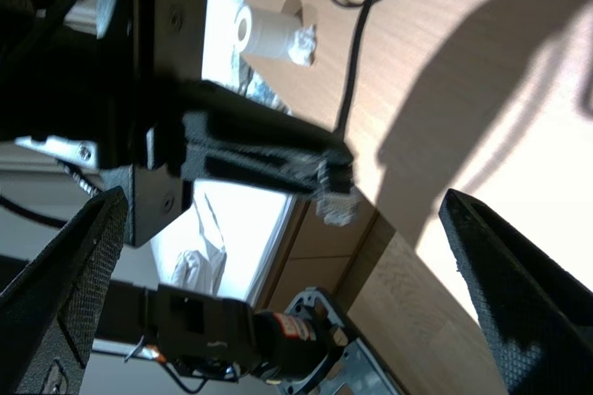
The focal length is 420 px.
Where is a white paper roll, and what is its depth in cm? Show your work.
Location: (265, 28)
Endpoints: (235, 26), (294, 40)
Size in the image = sqrt((294 - 235)^2 + (40 - 26)^2) = 61 px
Actual size ≈ 9.2 cm
Depth = focal length * actual size / size in the image = 420 * 9.2 / 61 = 63.3 cm
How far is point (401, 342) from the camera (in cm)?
142.6
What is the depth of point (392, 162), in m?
0.480
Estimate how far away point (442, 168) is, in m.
0.417
